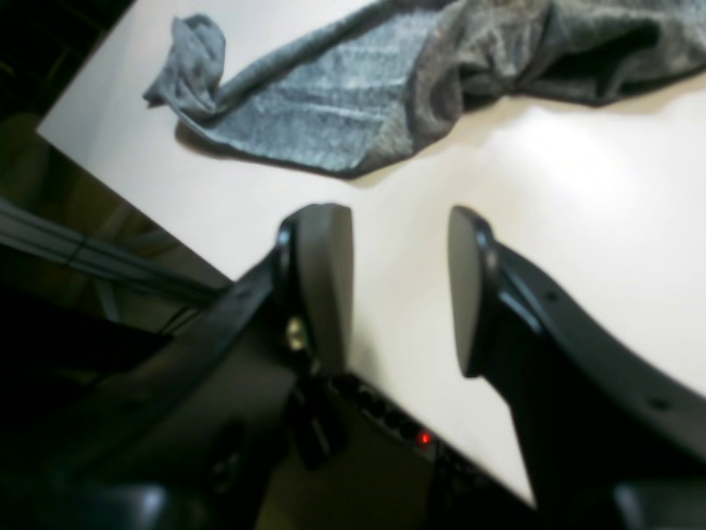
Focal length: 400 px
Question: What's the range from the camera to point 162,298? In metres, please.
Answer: 1.077 m.

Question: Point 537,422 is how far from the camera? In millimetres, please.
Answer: 71 mm.

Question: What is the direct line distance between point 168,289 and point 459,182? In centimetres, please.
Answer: 101.5 cm.

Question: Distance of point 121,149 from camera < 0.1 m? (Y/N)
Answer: N.

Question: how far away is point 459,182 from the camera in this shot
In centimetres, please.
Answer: 18.9 cm.

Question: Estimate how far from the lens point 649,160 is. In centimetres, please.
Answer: 15.0 cm.

